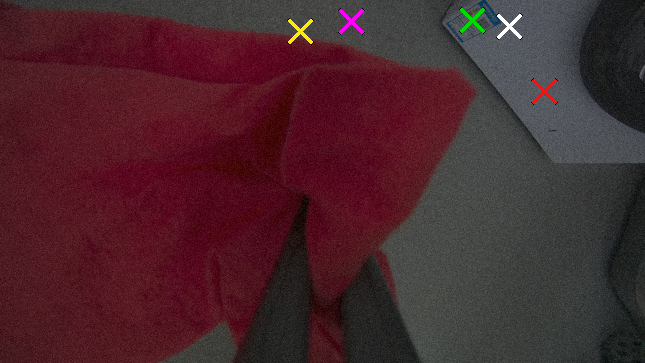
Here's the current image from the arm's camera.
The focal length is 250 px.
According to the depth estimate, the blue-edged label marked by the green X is 583 mm from the camera.
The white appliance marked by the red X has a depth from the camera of 616 mm.
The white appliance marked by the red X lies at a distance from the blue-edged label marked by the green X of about 264 mm.
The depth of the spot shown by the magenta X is 190 mm.
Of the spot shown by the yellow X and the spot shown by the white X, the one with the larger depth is the spot shown by the white X.
